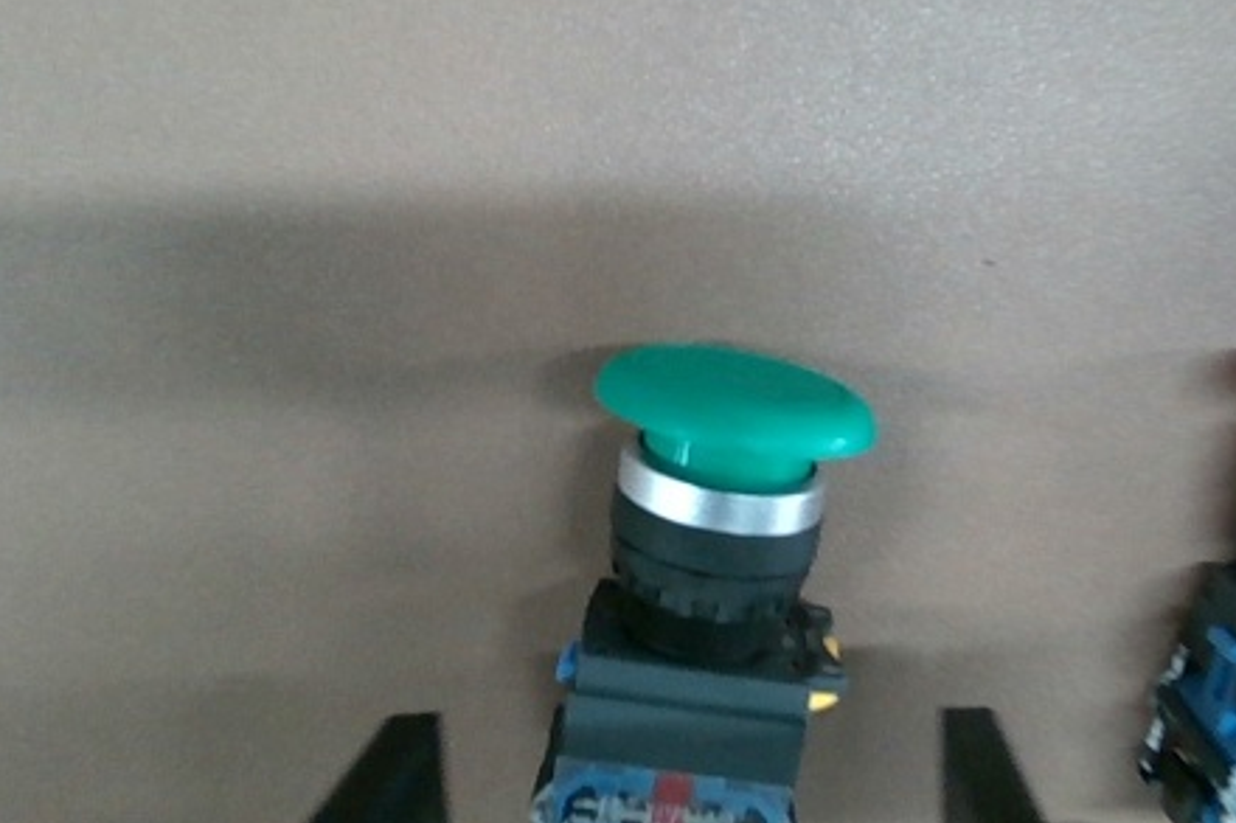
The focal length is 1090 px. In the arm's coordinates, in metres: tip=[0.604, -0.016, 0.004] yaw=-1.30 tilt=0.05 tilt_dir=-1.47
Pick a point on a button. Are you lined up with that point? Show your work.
Button: pixel (714, 605)
Going straight down, the gripper lands at: (690, 748)
Offset right in the image ~ 0.004 m
Offset up in the image ~ 0.028 m
Image right, in the arm's axes = (cos(yaw), sin(yaw)) = (cos(-1.30), sin(-1.30)) = (0.267, -0.964)
Image up, in the arm's axes = (-sin(yaw), cos(yaw)) = (0.964, 0.267)
Move = offset right * image right + offset up * image up = 0.004 * (0.267, -0.964) + 0.028 * (0.964, 0.267) = (0.028, 0.004) m
Target = tip + move = (0.604, -0.016) + (0.028, 0.004) = (0.632, -0.012) m
Length of the move = sqrt(0.028**2 + 0.004**2) = 0.028 m
Lined up (within 0.02 m)? 0.028 >= 0.02, so no
